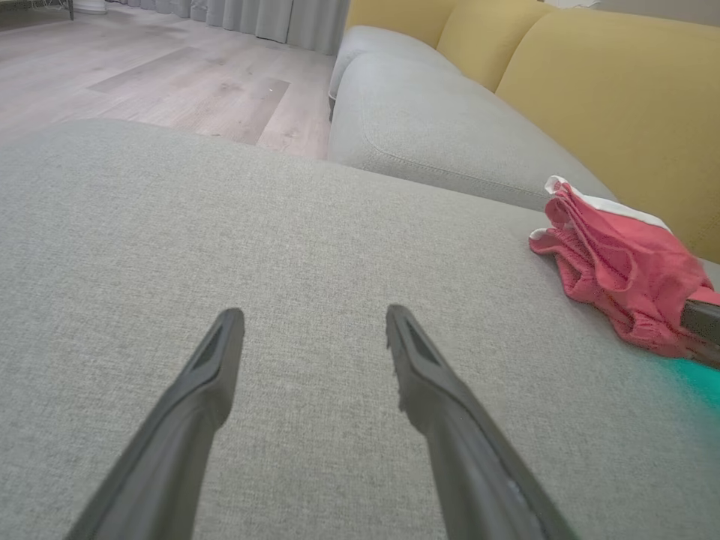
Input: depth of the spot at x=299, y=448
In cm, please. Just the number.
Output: 16.4
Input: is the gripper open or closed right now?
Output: it's open
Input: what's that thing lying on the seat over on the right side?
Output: it's a crumpled piece of red fabric with white trim, probably a garment.
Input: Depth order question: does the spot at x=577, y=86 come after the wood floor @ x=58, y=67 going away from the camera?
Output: nope
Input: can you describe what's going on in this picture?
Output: a gripper is held over the grey seat of a sofa with yellow backrests. a crumpled red cloth item with white edging lies on the seat to the right. pale wood flooring and a grey curtain are visible in the background.
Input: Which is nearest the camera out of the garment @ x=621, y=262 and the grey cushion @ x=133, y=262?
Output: grey cushion
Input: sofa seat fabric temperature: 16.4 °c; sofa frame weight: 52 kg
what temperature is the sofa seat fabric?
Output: 16.4 °c
